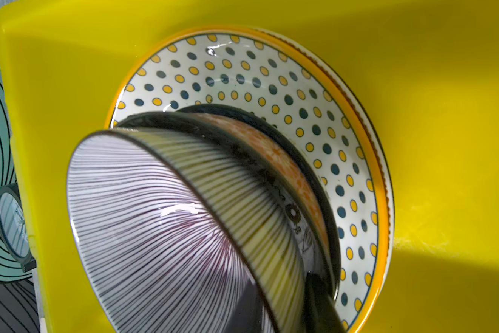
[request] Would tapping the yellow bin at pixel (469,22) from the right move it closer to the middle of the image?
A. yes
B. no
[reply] A
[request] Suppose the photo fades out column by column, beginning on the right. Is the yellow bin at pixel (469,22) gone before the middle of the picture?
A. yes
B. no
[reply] A
